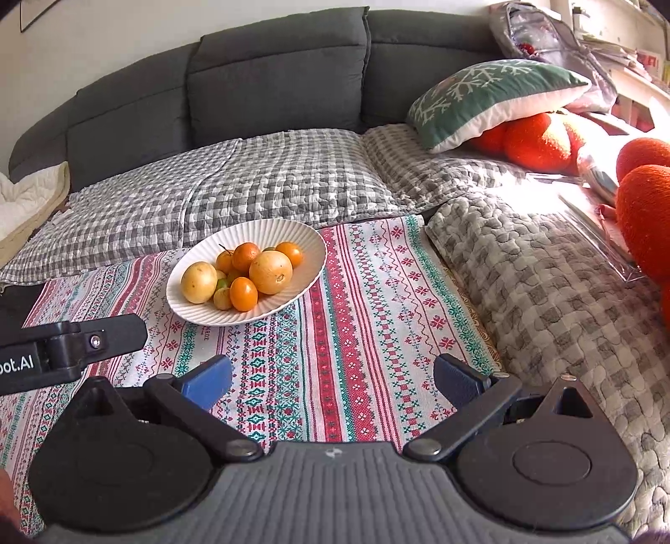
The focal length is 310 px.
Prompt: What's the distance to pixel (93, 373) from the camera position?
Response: 30.2 cm

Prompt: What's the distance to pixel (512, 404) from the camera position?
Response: 7.3 cm

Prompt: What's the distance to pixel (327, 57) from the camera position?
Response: 73.1 cm

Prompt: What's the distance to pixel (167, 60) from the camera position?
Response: 77.9 cm

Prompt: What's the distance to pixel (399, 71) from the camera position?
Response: 75.4 cm

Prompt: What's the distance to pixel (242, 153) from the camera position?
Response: 74.8 cm

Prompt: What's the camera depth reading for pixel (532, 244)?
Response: 30.1 cm

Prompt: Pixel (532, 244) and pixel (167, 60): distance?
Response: 120.6 cm

